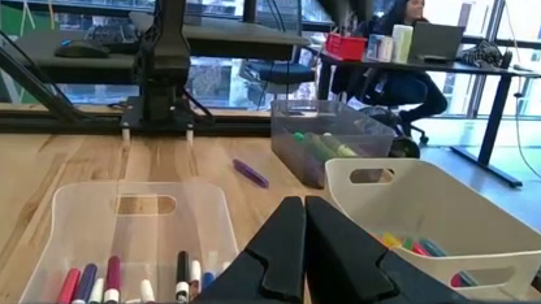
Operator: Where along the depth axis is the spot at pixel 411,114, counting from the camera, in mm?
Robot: 3067 millimetres.
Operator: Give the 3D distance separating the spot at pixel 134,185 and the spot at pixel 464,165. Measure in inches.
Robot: 132.0 inches.
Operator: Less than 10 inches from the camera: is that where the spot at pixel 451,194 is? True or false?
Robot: False.
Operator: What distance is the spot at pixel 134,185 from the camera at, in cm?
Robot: 37.1 centimetres.
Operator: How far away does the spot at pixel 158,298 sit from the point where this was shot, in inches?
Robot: 13.9 inches.
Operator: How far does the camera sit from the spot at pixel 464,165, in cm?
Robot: 329.5 centimetres.
